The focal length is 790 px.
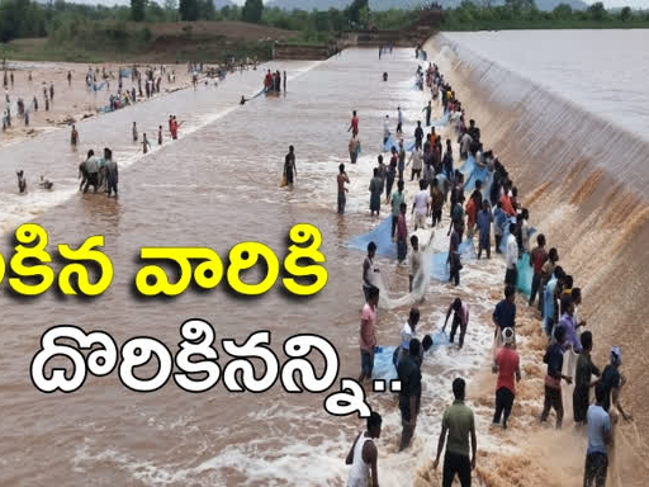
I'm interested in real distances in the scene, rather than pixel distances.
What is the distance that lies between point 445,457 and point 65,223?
12.5 meters

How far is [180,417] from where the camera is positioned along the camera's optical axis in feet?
30.5

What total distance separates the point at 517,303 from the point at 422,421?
13.2ft

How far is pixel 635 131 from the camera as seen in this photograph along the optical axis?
1575cm

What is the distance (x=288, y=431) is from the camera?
9.01m

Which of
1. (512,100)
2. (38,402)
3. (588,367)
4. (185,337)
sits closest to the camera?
(588,367)

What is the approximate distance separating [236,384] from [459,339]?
3096 mm

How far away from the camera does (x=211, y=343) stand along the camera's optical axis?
37.4 feet

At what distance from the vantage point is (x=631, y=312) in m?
9.93

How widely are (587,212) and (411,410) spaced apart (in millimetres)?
6963

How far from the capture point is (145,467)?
828 centimetres

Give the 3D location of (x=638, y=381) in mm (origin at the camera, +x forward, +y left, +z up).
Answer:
(8736, -3451, -1511)

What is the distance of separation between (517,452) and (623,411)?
1.16 m

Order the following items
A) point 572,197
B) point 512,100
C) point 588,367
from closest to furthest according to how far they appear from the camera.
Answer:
point 588,367
point 572,197
point 512,100

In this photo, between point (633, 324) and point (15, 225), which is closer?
point (633, 324)

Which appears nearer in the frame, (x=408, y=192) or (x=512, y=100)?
(x=408, y=192)

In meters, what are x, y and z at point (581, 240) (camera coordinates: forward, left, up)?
(13.05, -4.24, 0.05)

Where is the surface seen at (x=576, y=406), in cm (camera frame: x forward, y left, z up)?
(847, -268, -173)

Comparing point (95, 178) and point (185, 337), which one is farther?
point (95, 178)

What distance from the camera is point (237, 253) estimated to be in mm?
15479

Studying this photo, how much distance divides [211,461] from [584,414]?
402cm

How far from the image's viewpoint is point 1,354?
1084 cm

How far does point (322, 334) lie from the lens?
11663 millimetres
